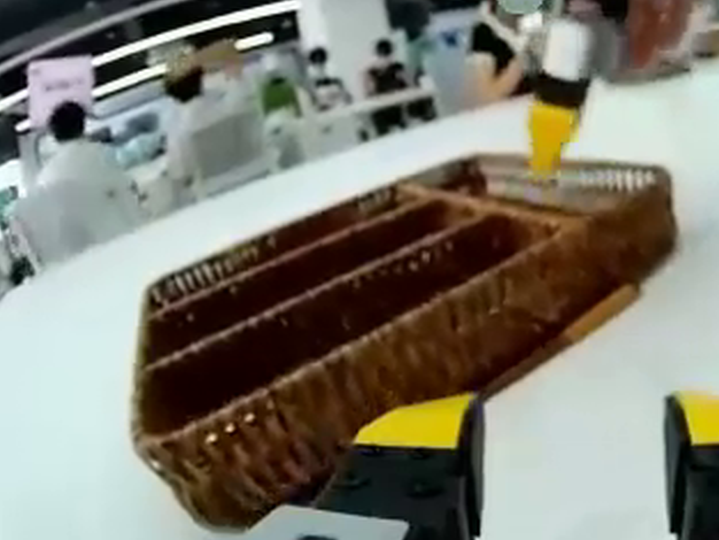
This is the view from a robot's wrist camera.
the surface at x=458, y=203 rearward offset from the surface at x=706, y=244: 95 millimeters
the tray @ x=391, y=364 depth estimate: 206 millimeters
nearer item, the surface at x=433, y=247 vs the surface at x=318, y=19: The surface at x=433, y=247
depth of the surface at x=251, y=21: 4298 millimeters
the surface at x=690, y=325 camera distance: 202 millimeters
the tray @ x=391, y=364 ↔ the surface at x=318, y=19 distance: 4199 millimeters
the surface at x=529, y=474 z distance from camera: 168 millimeters
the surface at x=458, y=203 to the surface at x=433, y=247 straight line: 69 millimeters
